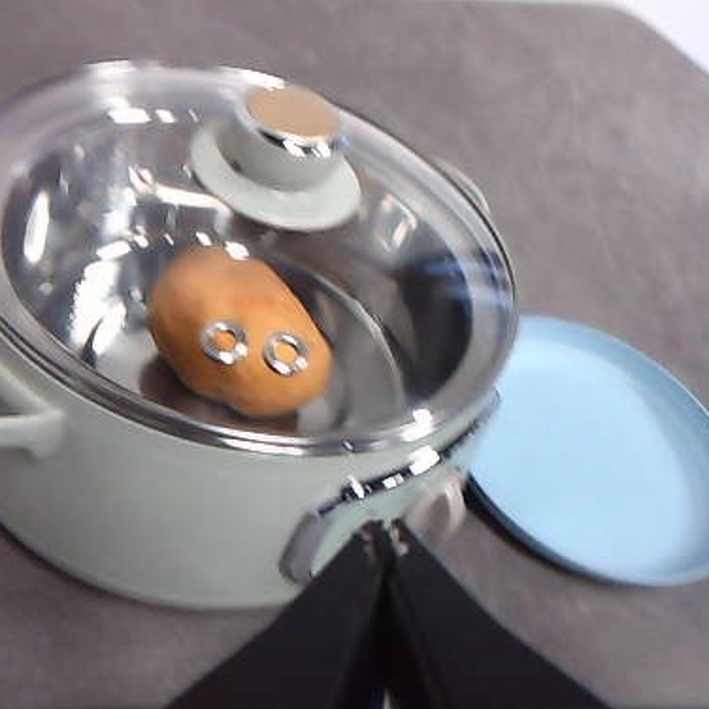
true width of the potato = 65mm
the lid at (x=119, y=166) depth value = 413mm
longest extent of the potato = 93mm
